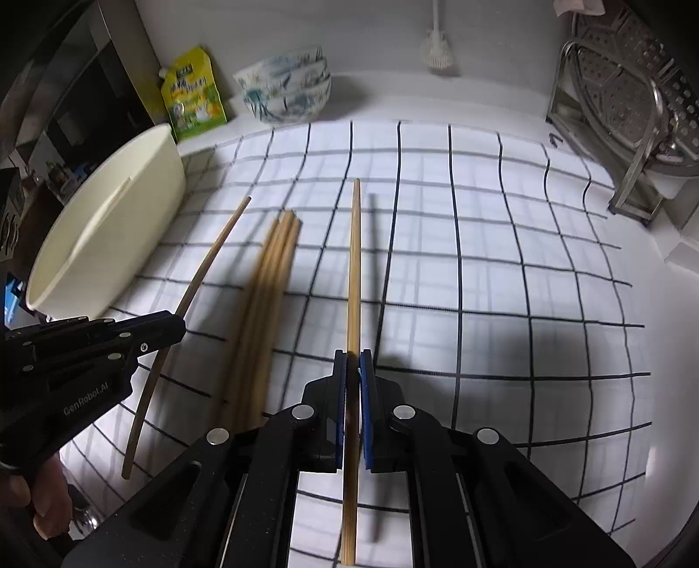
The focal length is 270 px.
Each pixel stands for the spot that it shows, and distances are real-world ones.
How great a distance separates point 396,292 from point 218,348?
0.12 m

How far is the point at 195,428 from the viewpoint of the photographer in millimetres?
135

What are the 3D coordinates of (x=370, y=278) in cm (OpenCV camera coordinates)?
(1.2, -1.2, 17.0)

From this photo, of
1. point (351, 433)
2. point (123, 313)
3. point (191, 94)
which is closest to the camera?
point (351, 433)

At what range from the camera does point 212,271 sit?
19.2 centimetres

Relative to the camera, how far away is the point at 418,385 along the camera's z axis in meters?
0.14

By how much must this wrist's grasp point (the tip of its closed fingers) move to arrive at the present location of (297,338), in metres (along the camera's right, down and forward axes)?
(-0.033, -0.012, 0.028)

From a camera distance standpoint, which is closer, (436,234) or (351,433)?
(351,433)

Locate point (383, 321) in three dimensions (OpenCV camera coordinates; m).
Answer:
(0.019, 0.013, 0.155)

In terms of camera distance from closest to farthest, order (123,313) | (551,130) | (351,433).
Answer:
1. (351,433)
2. (123,313)
3. (551,130)

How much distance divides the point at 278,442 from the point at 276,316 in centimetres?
10.7

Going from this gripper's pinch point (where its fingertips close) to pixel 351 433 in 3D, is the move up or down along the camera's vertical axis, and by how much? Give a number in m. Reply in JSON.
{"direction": "down", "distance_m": 0.023}

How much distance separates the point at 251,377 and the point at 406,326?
96 mm

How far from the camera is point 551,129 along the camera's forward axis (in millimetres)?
254

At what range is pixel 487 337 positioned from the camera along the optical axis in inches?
5.54

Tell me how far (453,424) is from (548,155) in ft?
0.78

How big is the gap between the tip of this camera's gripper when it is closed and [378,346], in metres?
0.03

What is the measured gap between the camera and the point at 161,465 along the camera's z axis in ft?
0.40

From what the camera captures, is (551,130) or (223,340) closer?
(223,340)

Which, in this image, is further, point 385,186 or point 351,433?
point 385,186

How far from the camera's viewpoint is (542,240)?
0.17 m

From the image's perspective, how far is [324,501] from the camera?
0.362ft

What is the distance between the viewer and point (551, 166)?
16.9 centimetres

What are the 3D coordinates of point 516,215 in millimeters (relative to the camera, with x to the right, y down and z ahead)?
(133, -67, 179)

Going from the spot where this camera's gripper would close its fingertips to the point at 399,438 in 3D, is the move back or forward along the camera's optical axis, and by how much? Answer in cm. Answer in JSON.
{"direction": "back", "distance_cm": 5.8}

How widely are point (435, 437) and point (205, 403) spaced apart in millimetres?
142

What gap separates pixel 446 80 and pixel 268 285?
38.0 cm
